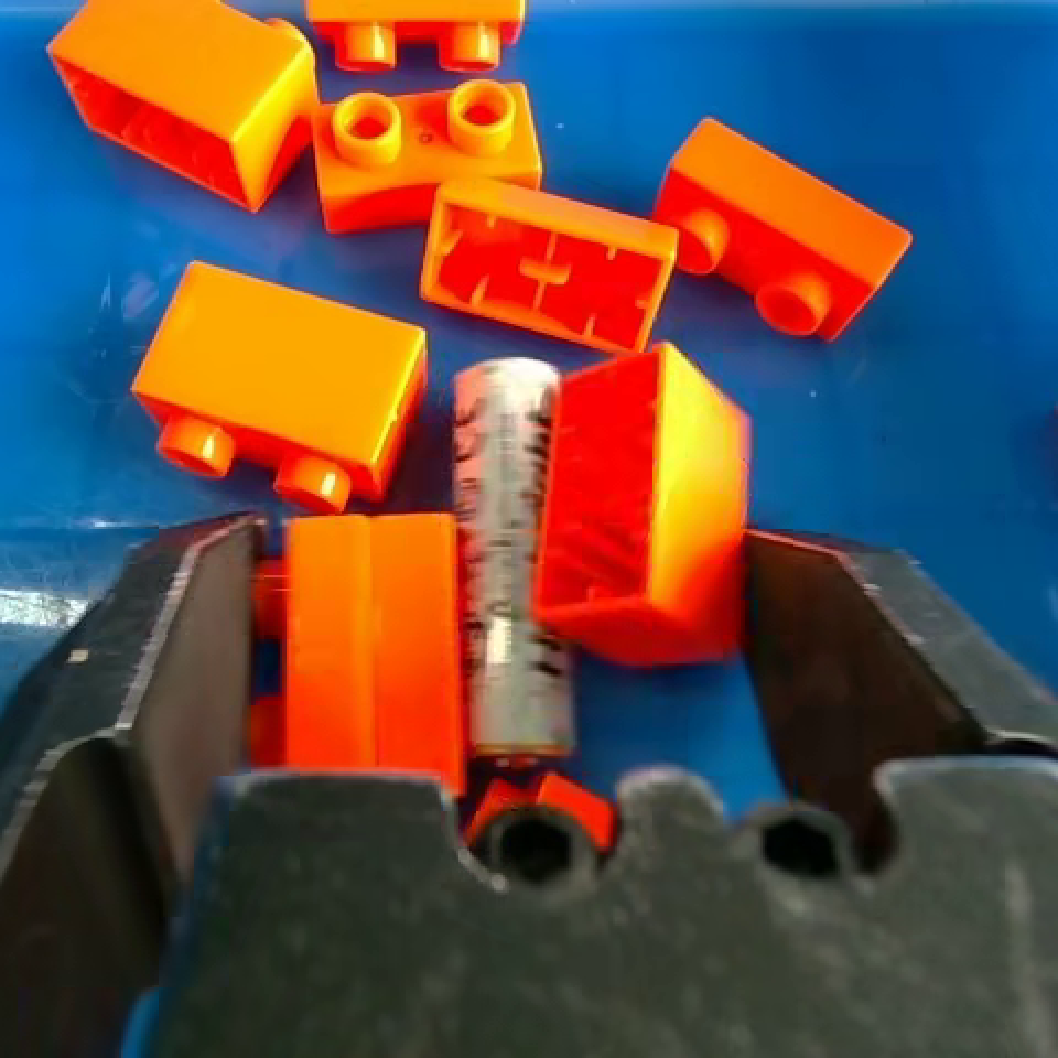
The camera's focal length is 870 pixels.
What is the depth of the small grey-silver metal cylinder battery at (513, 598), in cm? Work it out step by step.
True size ≈ 4.5 cm
Opposite edges: (504, 360), (519, 756)
Size in the image = √((519 - 504)² + (756 - 360)²) = 396 px
Depth = focal length × true size / size in the image = 870 × 4.5 / 396 = 9.9 cm
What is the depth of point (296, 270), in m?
0.118
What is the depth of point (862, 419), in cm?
10.9
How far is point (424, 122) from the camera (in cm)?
11.6
